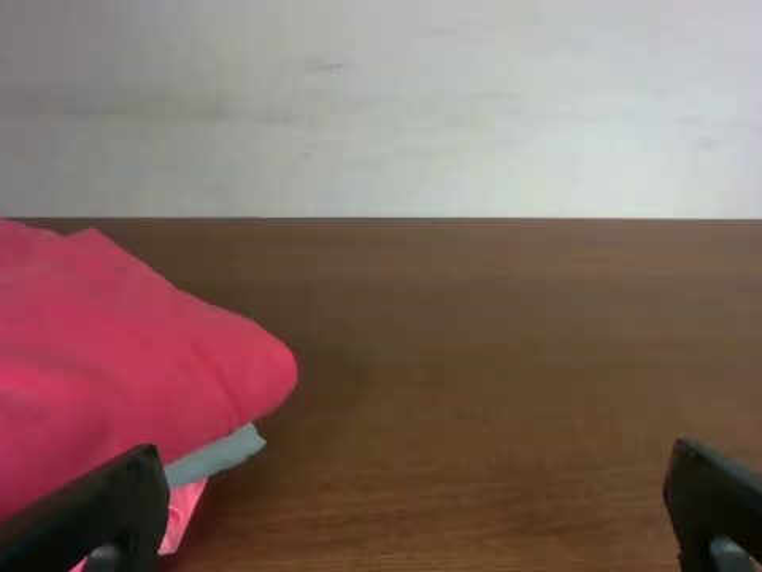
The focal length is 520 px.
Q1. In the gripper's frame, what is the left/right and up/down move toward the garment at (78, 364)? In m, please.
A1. left by 0.138 m and down by 0.047 m

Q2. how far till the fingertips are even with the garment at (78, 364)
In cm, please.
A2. approx. 10.0 cm

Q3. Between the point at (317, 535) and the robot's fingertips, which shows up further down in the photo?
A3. the point at (317, 535)

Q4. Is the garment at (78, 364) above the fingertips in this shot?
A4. yes

